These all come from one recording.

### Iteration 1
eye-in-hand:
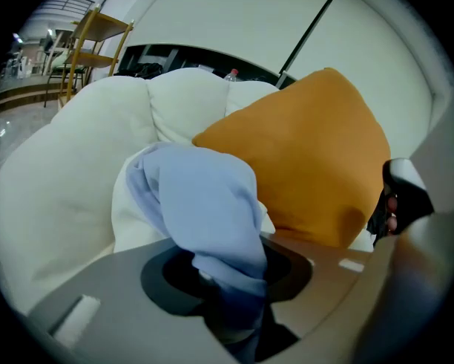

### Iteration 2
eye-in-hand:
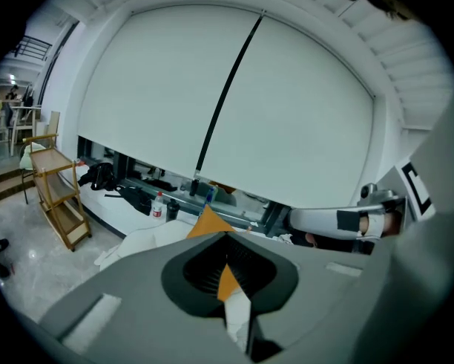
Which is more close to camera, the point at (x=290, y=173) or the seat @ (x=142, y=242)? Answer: seat @ (x=142, y=242)
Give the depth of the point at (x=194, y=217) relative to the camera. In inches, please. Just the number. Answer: 39.7
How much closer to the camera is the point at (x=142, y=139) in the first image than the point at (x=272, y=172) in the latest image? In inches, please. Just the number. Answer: 24.9
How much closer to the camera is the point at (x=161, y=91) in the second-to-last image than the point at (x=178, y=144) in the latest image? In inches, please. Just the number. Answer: 21.4
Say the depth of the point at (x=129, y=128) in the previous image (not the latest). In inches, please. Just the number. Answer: 6.4
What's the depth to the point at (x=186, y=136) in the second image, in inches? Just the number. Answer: 29.1
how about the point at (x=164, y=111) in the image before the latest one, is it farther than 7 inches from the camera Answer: yes
